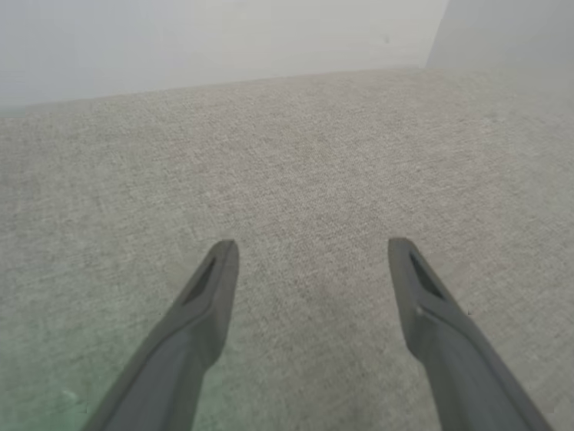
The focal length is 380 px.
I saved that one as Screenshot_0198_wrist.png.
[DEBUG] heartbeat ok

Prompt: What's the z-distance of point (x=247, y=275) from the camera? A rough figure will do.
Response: around 125 mm

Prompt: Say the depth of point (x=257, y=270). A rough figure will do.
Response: around 127 mm

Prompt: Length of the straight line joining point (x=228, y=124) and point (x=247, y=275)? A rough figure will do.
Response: around 101 mm

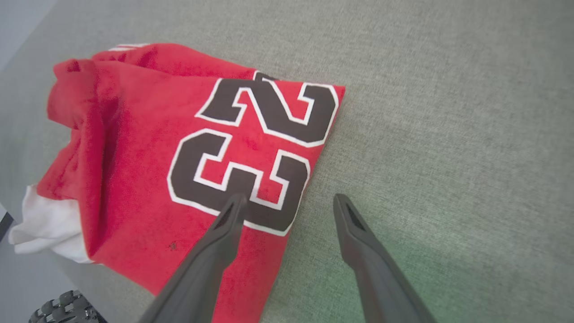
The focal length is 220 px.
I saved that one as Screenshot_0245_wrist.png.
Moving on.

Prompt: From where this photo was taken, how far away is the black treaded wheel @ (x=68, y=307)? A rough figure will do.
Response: around 382 mm

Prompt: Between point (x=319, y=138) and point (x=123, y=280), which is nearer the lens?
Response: point (x=319, y=138)

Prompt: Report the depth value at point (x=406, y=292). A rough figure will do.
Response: around 60 mm

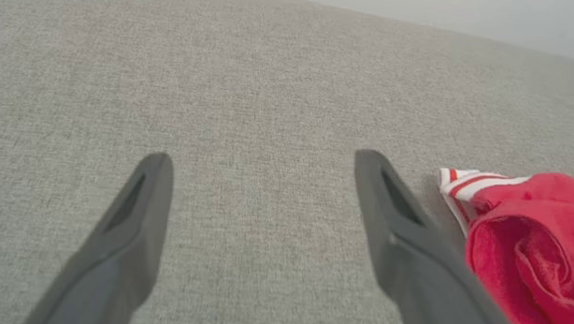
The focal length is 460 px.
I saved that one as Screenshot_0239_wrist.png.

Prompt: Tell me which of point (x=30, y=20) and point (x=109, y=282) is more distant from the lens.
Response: point (x=30, y=20)

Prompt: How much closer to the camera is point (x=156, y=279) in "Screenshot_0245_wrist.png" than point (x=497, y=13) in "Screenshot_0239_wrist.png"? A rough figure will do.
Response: 559 mm

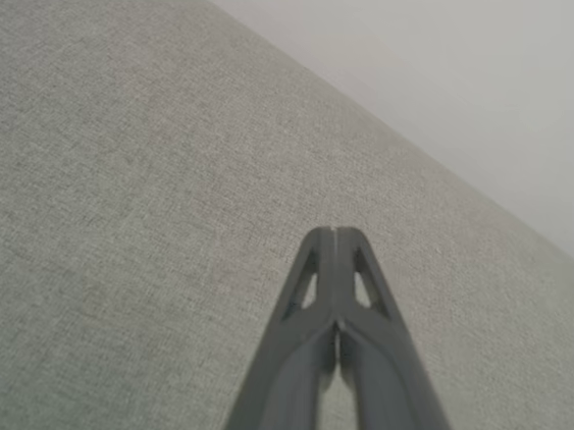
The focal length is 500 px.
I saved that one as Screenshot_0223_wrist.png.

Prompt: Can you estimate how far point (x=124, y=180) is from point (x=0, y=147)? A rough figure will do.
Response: around 50 mm

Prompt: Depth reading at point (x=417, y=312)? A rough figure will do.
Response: around 280 mm

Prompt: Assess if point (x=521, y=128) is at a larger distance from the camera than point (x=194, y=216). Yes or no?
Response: yes

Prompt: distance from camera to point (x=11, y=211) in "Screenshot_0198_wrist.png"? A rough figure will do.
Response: around 139 mm

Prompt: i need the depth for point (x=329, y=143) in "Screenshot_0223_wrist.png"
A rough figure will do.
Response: around 355 mm

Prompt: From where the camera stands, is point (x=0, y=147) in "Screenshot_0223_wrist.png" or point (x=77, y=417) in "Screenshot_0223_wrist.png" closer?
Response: point (x=77, y=417) in "Screenshot_0223_wrist.png"

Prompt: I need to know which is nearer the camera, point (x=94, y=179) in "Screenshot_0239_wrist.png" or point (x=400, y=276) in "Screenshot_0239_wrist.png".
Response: point (x=400, y=276) in "Screenshot_0239_wrist.png"

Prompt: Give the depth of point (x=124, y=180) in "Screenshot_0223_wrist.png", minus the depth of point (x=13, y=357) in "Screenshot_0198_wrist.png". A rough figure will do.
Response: 137 mm

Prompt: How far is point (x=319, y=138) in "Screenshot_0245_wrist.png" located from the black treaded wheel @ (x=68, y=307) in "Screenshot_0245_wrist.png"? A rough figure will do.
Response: around 559 mm

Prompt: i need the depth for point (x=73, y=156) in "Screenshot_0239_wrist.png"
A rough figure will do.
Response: around 226 mm

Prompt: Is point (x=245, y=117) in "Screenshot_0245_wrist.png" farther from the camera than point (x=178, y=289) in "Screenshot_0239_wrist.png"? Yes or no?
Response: no

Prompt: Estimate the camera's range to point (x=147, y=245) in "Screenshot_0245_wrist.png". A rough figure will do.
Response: around 126 mm

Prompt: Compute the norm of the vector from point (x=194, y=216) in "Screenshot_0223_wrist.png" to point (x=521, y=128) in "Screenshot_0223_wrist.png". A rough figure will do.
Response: around 555 mm

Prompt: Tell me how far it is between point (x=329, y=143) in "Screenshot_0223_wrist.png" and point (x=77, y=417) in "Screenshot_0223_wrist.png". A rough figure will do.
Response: around 239 mm

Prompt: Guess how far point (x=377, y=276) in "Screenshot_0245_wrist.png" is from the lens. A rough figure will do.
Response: around 67 mm

